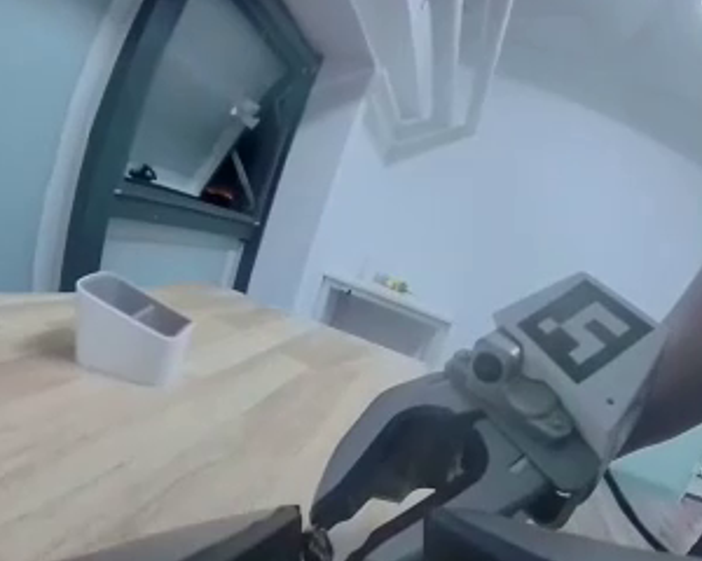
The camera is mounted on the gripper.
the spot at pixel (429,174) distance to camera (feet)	9.0
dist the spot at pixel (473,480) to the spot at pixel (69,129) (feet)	3.6
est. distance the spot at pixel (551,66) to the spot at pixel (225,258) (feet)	9.5
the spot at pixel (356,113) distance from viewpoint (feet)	5.5
